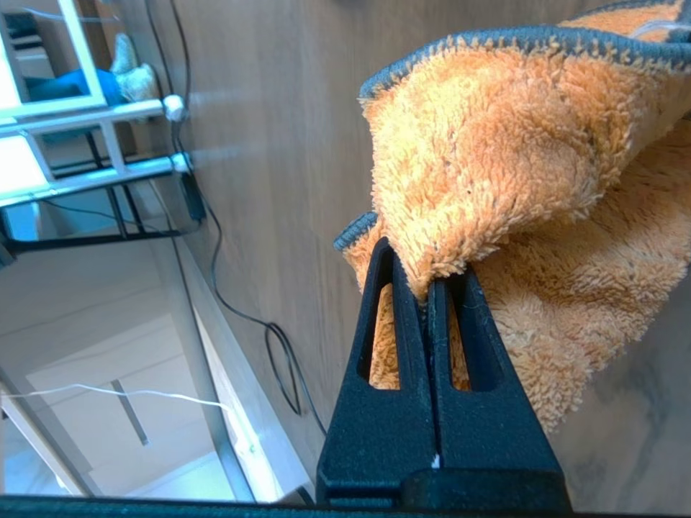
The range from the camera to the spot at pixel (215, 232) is 1174 millimeters.
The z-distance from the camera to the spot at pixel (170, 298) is 2260 millimeters.
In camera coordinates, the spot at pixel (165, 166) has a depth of 1217 millimeters.
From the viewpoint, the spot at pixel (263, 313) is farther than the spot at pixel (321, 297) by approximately 328 millimeters.
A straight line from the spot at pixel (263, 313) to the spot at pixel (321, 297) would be 359 millimeters long.
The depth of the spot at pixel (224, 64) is 714 millimeters.
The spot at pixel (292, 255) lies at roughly 681 millimeters from the camera.
